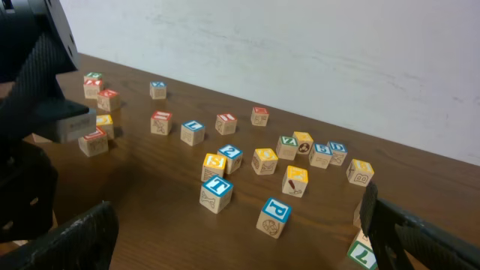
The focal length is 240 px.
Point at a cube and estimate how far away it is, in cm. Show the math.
Pixel: (229, 151)
Edge pixels: (226, 144), (236, 169)
Apparent size = √((236 - 226)² + (169 - 144)²) = 27 px
True size ≈ 4.1 cm
Depth = focal length × true size / apparent size = 240 × 4.1 / 27 = 36.4 cm
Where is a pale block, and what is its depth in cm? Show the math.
Pixel: (361, 172)
Edge pixels: (357, 183), (363, 161)
Apparent size = √((363 - 357)² + (183 - 161)²) = 23 px
True size ≈ 3.9 cm
Depth = focal length × true size / apparent size = 240 × 3.9 / 23 = 40.7 cm
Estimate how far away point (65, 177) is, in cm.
31.2
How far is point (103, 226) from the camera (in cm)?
8.0
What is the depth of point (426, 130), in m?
0.56
